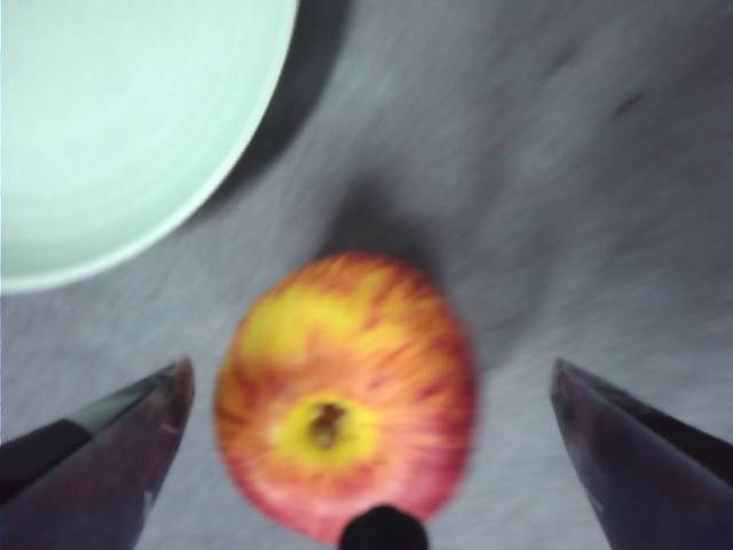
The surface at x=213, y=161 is 0.9 inches above the table.
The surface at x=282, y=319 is 2.4 inches above the table.
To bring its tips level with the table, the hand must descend 2.0 inches.
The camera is 6.9 inches above the table.
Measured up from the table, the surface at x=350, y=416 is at 2.5 inches.
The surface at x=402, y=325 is 2.4 inches above the table.
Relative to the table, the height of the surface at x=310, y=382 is 2.6 inches.
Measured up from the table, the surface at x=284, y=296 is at 2.2 inches.
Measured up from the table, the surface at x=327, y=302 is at 2.3 inches.
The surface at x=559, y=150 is 0.0 inches above the table.
